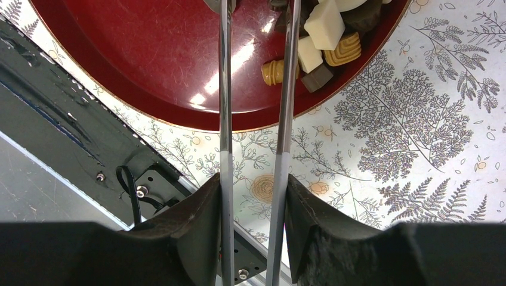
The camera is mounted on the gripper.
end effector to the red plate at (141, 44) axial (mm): 138
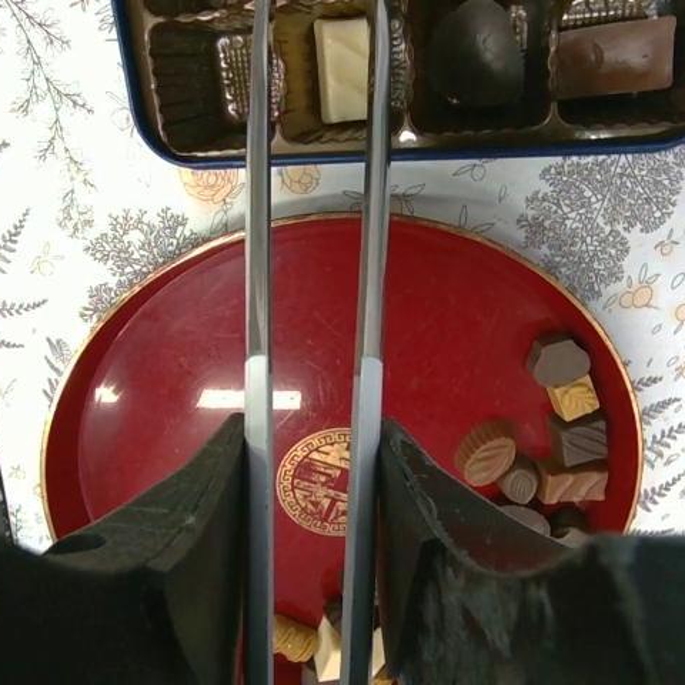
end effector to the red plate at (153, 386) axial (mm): 103
